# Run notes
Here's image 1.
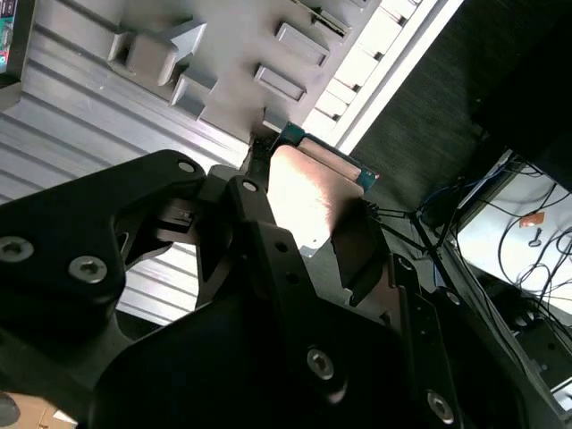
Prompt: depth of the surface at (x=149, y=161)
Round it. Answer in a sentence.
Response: It's about 4 in away.

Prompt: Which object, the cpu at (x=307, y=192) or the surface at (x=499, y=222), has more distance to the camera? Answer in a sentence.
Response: I'd go with the surface at (x=499, y=222).

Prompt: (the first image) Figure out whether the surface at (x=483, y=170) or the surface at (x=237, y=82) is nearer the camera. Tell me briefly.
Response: Should be the surface at (x=237, y=82).

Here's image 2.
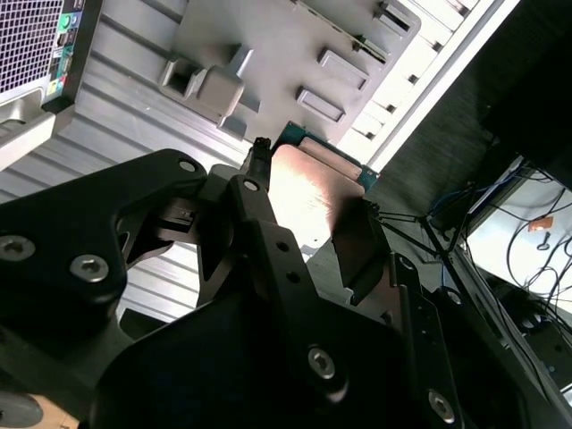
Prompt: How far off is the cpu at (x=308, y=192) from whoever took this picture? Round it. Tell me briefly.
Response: 6 in from the camera.

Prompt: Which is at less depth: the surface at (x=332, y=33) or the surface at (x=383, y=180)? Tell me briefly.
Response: Looks like the surface at (x=332, y=33).

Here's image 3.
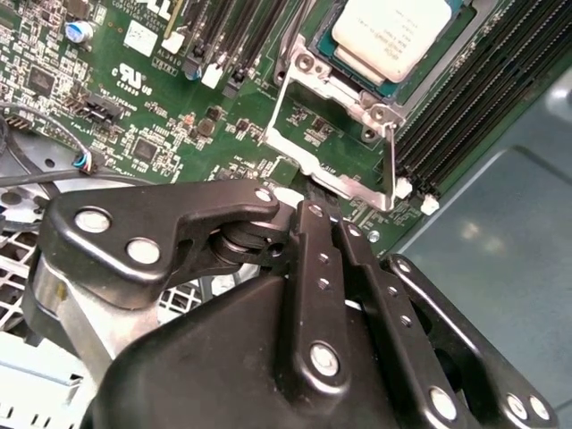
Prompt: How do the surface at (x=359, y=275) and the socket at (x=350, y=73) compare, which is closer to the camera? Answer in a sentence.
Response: The closer one is the surface at (x=359, y=275).

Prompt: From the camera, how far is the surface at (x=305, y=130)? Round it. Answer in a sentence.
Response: Its depth is about 8 in.

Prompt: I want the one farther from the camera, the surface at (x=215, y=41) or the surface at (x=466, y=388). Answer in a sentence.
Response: It would be the surface at (x=215, y=41).

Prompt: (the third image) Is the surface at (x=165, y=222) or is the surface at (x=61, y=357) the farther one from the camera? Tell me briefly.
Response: The surface at (x=61, y=357), I'd say.

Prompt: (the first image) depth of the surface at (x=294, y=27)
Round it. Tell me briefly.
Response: Close to 14 in.

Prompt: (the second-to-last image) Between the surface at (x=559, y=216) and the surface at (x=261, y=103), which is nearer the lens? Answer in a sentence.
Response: The surface at (x=261, y=103) sits closer.

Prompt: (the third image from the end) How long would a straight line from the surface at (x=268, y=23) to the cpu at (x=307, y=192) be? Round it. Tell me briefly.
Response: roughly 11 in

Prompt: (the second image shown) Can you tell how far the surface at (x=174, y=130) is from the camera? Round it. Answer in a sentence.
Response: The depth is 17 in.

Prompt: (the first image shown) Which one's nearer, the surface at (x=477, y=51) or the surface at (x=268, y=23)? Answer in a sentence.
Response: That's the surface at (x=268, y=23).

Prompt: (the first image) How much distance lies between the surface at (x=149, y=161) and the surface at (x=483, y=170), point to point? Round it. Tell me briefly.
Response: Around 52 in.

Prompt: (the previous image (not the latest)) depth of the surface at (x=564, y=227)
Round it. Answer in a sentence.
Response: The depth is 54 in.

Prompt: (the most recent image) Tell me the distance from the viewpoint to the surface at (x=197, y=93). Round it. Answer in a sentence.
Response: Its depth is about 7 in.

